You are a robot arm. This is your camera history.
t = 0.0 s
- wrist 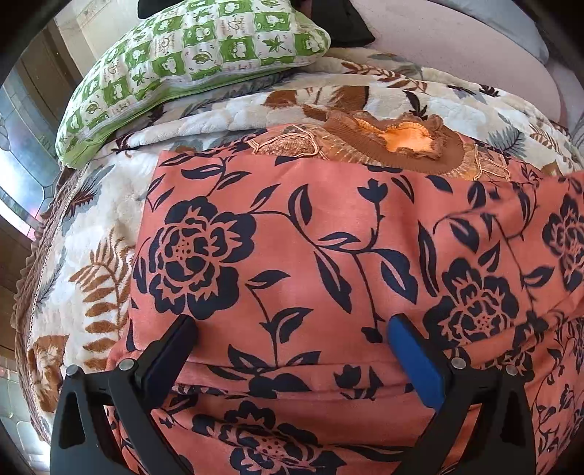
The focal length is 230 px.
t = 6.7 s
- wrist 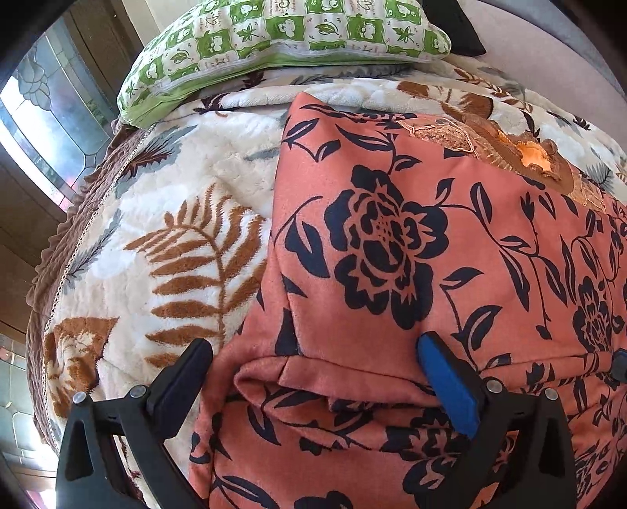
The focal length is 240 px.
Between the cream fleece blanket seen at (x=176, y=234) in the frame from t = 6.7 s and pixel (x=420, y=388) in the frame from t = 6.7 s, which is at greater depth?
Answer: the cream fleece blanket seen at (x=176, y=234) in the frame from t = 6.7 s
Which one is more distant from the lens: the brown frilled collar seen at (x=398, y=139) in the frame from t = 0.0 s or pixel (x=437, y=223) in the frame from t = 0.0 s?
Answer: the brown frilled collar seen at (x=398, y=139) in the frame from t = 0.0 s
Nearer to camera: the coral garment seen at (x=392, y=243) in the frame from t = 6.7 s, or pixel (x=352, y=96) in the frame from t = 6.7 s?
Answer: the coral garment seen at (x=392, y=243) in the frame from t = 6.7 s
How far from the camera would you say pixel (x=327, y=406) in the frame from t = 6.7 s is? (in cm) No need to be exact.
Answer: about 9 centimeters
